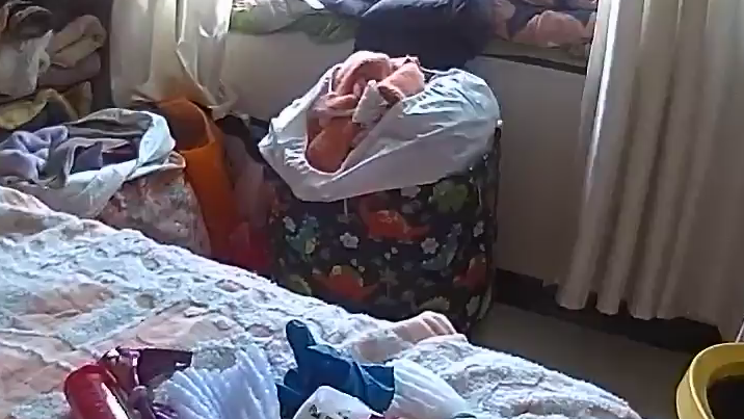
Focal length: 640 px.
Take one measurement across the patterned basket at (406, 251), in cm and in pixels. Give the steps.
Physical size ≈ 50.3 cm
Opposite edges: (270, 231), (496, 231)
Size in pixels = 496 - 270 = 226 px
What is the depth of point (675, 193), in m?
1.304
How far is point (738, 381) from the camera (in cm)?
45.5
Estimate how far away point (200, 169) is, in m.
1.652
